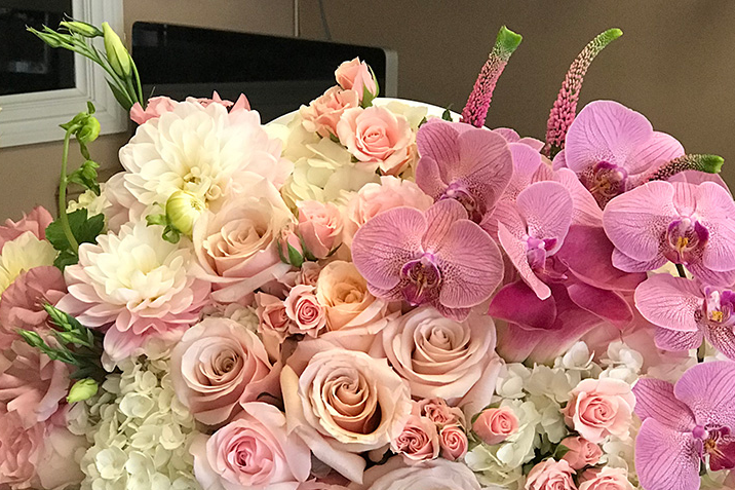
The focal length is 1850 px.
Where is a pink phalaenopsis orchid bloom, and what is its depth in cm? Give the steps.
Location: (428, 257)
Edges: (352, 242), (502, 273)
Size in the image = sqrt((502 - 352)^2 + (273 - 242)^2) = 153 px
Physical size: about 9.5 cm
Depth = focal length * physical size / size in the image = 1850 * 9.5 / 153 = 114.9 cm
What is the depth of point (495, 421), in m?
1.142
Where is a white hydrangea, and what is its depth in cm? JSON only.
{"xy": [143, 472], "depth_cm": 117.2}
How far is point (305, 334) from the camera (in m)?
1.176
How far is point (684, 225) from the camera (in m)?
1.136
